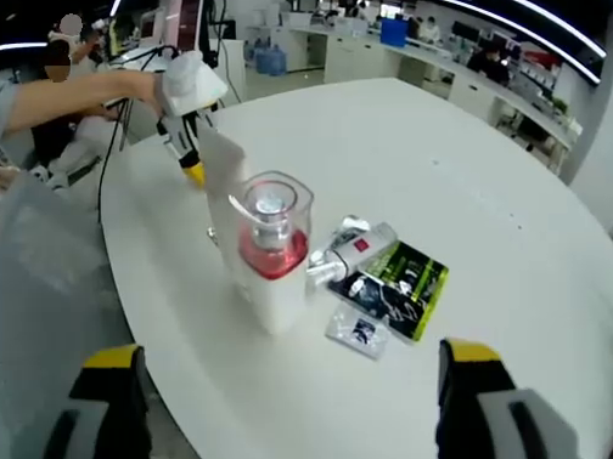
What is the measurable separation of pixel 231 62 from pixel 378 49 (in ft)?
4.77

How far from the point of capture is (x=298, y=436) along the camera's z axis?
0.568 feet

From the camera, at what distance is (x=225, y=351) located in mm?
223

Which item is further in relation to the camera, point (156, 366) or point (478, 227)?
point (478, 227)

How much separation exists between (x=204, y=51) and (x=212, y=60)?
39mm

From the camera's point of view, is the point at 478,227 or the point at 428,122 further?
the point at 428,122

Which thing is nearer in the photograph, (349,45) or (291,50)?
(349,45)

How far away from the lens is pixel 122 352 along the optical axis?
0.08m

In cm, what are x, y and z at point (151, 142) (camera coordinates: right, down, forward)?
(-35.1, -20.2, 48.3)

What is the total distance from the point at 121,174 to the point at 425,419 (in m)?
0.62

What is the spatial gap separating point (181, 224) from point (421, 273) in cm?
32.5

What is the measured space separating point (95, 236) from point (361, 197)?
1.395 ft

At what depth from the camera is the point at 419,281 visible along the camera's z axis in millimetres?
285

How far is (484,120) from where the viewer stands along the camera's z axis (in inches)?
64.28

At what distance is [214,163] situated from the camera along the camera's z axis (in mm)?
147

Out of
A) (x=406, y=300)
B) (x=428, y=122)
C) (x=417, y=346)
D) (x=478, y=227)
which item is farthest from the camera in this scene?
(x=428, y=122)

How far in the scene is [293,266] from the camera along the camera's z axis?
15.5cm

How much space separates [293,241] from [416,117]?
68.1cm

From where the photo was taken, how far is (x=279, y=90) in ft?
8.46

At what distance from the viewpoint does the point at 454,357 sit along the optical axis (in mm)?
82

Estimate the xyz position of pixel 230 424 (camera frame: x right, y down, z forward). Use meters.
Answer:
(-0.066, 0.178, 0.175)

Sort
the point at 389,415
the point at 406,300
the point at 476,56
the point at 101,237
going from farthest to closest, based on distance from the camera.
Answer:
the point at 476,56
the point at 101,237
the point at 406,300
the point at 389,415

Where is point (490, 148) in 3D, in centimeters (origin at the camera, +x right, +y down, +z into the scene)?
(54.5, -23.8, 58.3)
